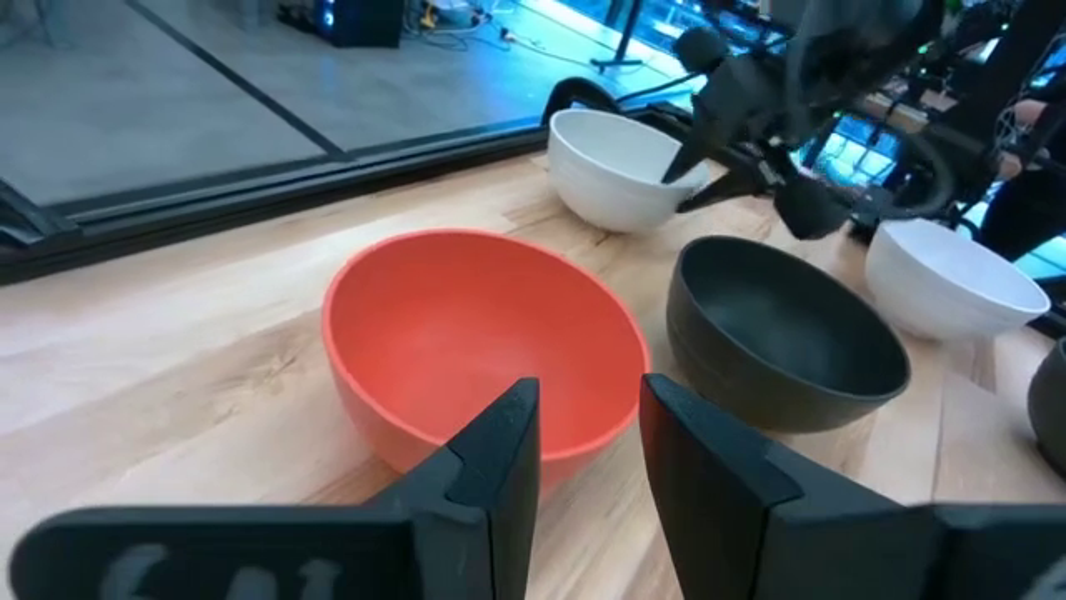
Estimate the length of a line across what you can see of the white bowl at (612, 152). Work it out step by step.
Physical span: about 12.6 cm
Edge pixels: (549, 151), (688, 197)
Span in pixels = sqrt((688 - 549)^2 + (197 - 151)^2) = 146 px
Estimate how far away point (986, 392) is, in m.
0.46
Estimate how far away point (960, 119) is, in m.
0.56
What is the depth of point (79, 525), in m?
0.04
